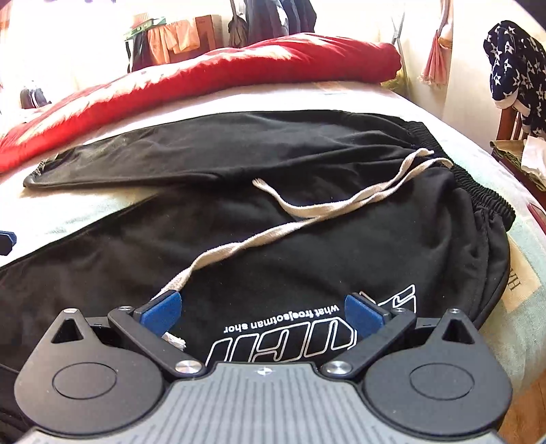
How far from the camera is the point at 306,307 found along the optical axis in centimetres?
16.6

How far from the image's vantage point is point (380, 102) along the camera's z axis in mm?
500

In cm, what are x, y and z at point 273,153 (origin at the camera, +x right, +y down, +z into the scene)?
(1.0, -10.0, 29.8)

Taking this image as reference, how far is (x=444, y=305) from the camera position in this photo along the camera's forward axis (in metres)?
0.147

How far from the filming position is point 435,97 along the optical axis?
1.397 m

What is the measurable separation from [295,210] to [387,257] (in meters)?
0.089

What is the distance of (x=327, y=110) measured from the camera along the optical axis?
40.1 centimetres

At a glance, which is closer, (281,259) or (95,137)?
(281,259)

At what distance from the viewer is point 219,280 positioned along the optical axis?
18.5 cm

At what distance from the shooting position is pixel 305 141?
314 mm

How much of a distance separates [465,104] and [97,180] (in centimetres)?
183.8

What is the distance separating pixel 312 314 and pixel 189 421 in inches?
5.25

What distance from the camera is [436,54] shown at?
1145mm

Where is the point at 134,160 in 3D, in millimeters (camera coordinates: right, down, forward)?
(-211, -121, 359)

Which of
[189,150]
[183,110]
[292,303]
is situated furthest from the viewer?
[183,110]

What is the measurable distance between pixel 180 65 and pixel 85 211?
0.616 meters

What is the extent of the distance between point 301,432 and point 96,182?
396mm

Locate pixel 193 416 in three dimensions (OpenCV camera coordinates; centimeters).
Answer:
(-1.4, 3.6, 4.0)

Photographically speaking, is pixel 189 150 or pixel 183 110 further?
pixel 183 110

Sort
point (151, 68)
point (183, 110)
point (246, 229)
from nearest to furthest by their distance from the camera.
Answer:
1. point (246, 229)
2. point (183, 110)
3. point (151, 68)

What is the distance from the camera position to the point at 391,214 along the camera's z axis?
8.75 inches

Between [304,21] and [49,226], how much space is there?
2074mm

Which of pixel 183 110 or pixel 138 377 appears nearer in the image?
pixel 138 377
